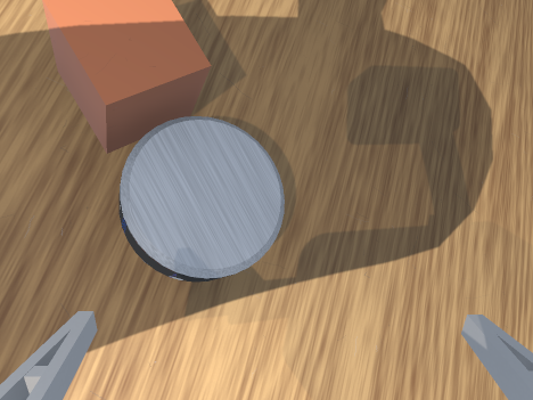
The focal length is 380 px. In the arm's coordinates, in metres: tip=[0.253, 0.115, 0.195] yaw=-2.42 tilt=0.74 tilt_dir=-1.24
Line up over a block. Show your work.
Block: pixel (126, 64)
Going straight down, the gripper lands at: (197, 315)
Error right in the image ≈ -0.048 m
Error up in the image ≈ 0.109 m
Image right, in the arm's axes = (cos(yaw), sin(yaw)) = (cos(-2.42), sin(-2.42)) = (-0.751, -0.661)
Image up, in the arm's axes = (-sin(yaw), cos(yaw)) = (0.661, -0.751)
Move = error right * image right + error up * image up = -0.048 * (-0.751, -0.661) + 0.109 * (0.661, -0.751) = (0.108, -0.050) m
New position = tip + move = (0.253, 0.115) + (0.108, -0.050) = (0.361, 0.065) m
Distance to move = sqrt(0.108^2 + (-0.050)^2) = 0.119 m
Lined up to begin with (within 0.02 m)? 0.119 >= 0.02, so no
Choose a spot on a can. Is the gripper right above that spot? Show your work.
Can: pixel (199, 200)
Going straight down, the gripper lands at: (197, 315)
Error right in the image ≈ -0.009 m
Error up in the image ≈ 0.055 m
Image right, in the arm's axes = (cos(yaw), sin(yaw)) = (cos(-2.42), sin(-2.42)) = (-0.751, -0.661)
Image up, in the arm's axes = (-sin(yaw), cos(yaw)) = (0.661, -0.751)
Move = error right * image right + error up * image up = -0.009 * (-0.751, -0.661) + 0.055 * (0.661, -0.751) = (0.043, -0.035) m
New position = tip + move = (0.253, 0.115) + (0.043, -0.035) = (0.296, 0.080) m
Distance to move = sqrt(0.043^2 + (-0.035)^2) = 0.055 m
Lined up (within 0.02 m)? 0.055 >= 0.02, so no
